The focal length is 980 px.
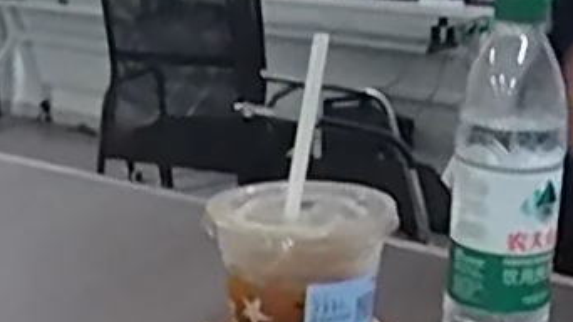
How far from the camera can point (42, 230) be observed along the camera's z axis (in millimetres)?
1038

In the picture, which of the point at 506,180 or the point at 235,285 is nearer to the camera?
the point at 235,285

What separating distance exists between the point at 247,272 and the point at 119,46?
2177 millimetres

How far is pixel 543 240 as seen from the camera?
0.58 metres

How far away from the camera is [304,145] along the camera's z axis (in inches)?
19.10

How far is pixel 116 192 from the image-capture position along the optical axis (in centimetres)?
97.5

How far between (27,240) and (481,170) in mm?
623

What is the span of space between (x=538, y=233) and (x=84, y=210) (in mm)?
557

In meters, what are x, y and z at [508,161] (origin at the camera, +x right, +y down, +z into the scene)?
(0.129, 0.000, 0.568)

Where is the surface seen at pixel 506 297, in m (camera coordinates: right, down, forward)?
(0.131, 0.081, 0.584)

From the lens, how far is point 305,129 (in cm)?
47.6

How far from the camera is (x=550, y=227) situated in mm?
580

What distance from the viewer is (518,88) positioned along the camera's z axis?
58.5 centimetres

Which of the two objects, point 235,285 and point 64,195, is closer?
point 235,285

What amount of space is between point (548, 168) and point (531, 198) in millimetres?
20

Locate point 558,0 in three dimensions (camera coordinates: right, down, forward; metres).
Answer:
(0.335, -0.197, 1.208)

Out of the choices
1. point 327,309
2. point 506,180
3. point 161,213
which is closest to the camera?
point 327,309

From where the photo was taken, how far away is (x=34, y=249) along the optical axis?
1.05 meters

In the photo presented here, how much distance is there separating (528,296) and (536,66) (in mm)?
137

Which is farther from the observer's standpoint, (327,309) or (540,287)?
(540,287)

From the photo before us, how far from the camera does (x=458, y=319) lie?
23.84 inches

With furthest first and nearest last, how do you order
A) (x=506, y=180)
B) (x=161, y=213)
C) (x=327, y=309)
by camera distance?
(x=161, y=213)
(x=506, y=180)
(x=327, y=309)

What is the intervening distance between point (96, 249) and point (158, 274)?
0.08 metres
